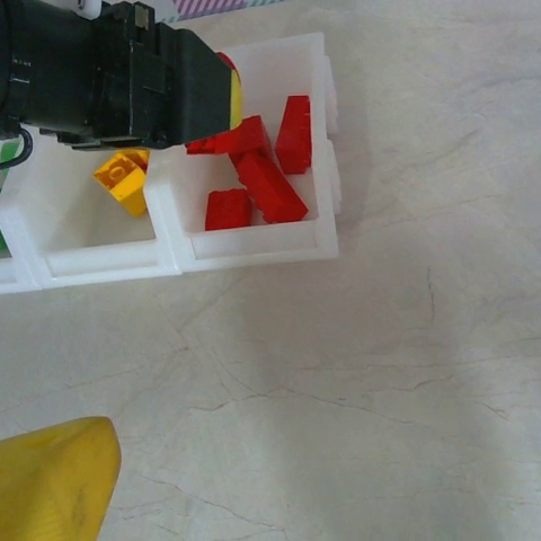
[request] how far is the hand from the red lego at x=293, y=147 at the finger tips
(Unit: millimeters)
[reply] Looks like 306 mm.
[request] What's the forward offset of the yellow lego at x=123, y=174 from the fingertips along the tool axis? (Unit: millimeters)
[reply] 299 mm ahead.
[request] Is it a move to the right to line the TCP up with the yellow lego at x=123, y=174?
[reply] No
